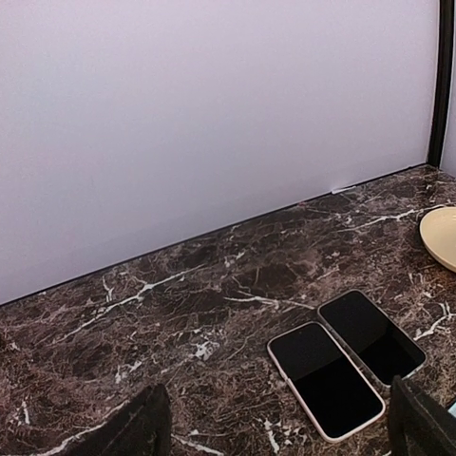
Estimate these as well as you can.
- In this wrist-cam shot, is the phone at pixel <332, 389> on the left or the right side of the fingers? Tell me briefly.
- Right, I think.
- Need depth of the phone at pixel <332, 389> from the camera. Report lengths in centimetres. Tell me briefly.
- 31.8cm, roughly.
